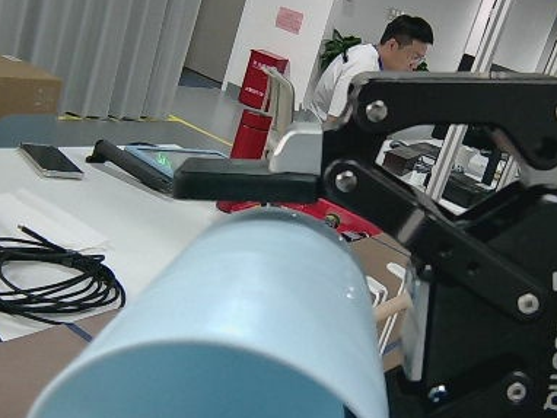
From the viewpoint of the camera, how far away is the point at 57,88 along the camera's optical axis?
3274mm

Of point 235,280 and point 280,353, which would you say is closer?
point 280,353

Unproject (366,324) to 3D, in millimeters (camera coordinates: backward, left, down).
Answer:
(-156, -20, 27)

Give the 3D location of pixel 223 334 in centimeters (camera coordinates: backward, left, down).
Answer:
(-11.7, 0.9, 2.1)

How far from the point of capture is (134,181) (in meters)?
1.466

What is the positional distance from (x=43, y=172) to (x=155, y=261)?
0.360m

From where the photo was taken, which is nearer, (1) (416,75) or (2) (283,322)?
(2) (283,322)

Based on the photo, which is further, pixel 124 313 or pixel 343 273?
pixel 343 273

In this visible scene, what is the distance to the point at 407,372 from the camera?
0.192 metres

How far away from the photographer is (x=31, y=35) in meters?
3.971

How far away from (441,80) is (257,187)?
0.179 ft

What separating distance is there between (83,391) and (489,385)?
0.104m

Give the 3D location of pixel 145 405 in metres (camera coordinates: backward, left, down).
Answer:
(-0.166, 0.032, 0.047)

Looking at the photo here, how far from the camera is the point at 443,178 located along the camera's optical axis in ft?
4.720

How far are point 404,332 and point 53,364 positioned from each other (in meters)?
0.555

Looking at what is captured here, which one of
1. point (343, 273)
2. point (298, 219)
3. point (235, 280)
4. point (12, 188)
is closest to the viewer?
point (235, 280)

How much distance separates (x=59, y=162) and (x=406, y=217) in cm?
132.7

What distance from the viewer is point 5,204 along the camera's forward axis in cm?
116.6

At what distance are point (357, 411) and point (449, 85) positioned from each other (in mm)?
88

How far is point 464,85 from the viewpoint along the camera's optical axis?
6.60 inches

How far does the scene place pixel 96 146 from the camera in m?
1.507

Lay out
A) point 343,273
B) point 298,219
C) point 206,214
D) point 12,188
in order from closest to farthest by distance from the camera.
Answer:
point 343,273
point 298,219
point 12,188
point 206,214

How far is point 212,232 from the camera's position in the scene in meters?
0.181
